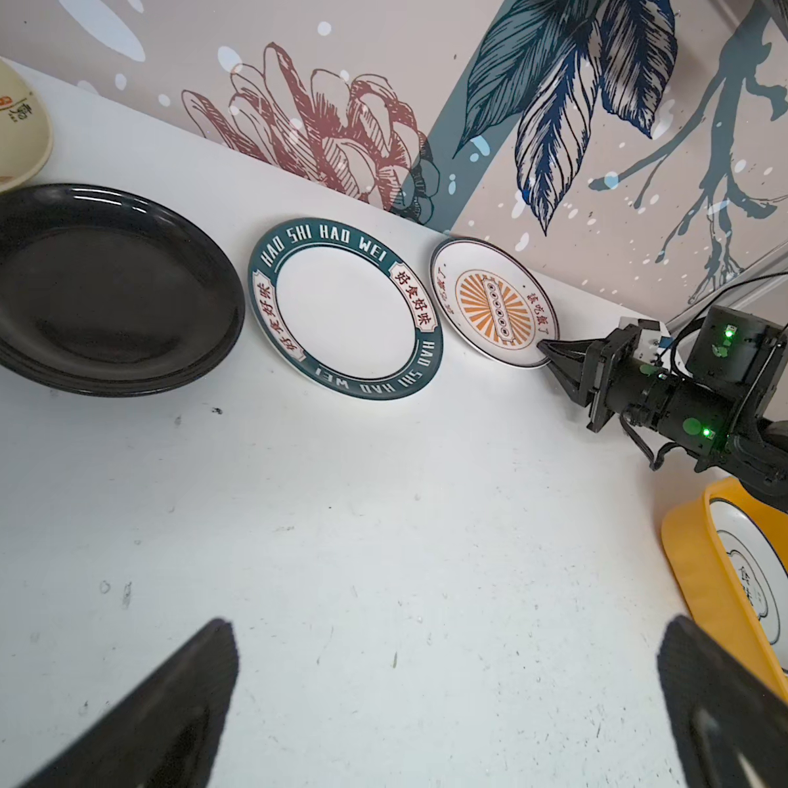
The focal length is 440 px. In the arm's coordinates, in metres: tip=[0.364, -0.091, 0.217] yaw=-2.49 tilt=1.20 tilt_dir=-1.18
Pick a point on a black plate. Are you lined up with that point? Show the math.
Black plate: pixel (92, 286)
Going straight down, the gripper lands at: (223, 709)
Offset right in the picture ≈ -0.136 m
Offset up in the picture ≈ 0.197 m
Picture right, in the arm's axes = (cos(yaw), sin(yaw)) = (cos(-2.49), sin(-2.49)) = (-0.795, -0.606)
Picture up, in the arm's axes = (-sin(yaw), cos(yaw)) = (0.606, -0.795)
Move = offset right · picture right + offset up · picture up = -0.136 · (-0.795, -0.606) + 0.197 · (0.606, -0.795) = (0.228, -0.074) m
New position = tip + move = (0.364, -0.091) + (0.228, -0.074) = (0.592, -0.165) m
Length of the move = √(0.228² + (-0.074)²) = 0.240 m
Lined up (within 0.02 m)? 0.240 ≥ 0.02, so no
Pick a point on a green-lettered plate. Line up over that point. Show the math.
Green-lettered plate: pixel (348, 307)
Going straight down, the gripper lands at: (223, 709)
Offset right in the picture ≈ 0.025 m
Offset up in the picture ≈ 0.280 m
Picture right, in the arm's axes = (cos(yaw), sin(yaw)) = (cos(-2.49), sin(-2.49)) = (-0.795, -0.606)
Picture up, in the arm's axes = (-sin(yaw), cos(yaw)) = (0.606, -0.795)
Move = offset right · picture right + offset up · picture up = 0.025 · (-0.795, -0.606) + 0.280 · (0.606, -0.795) = (0.150, -0.238) m
New position = tip + move = (0.364, -0.091) + (0.150, -0.238) = (0.514, -0.329) m
Length of the move = √(0.150² + (-0.238)²) = 0.281 m
Already lined up (within 0.02 m)? 0.281 ≥ 0.02, so no
